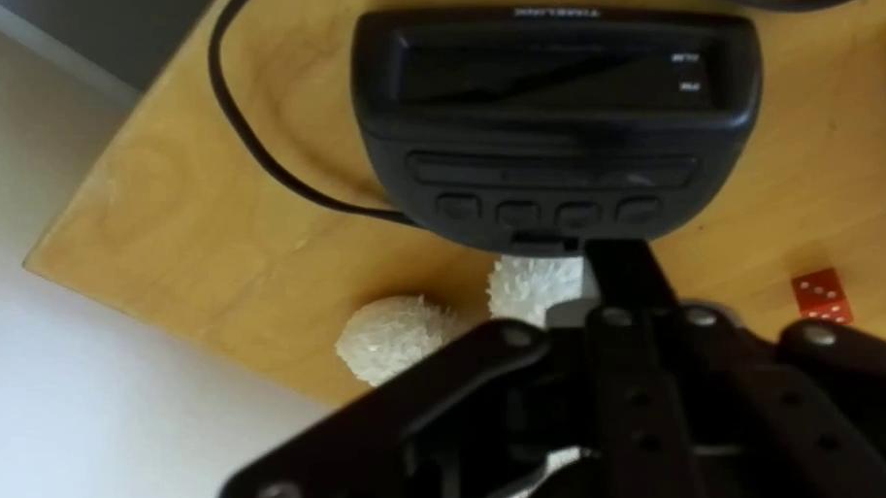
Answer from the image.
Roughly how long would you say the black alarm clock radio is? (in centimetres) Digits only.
9.0
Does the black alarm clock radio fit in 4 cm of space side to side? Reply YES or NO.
NO
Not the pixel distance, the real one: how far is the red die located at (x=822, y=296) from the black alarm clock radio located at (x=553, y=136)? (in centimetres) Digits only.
14.7
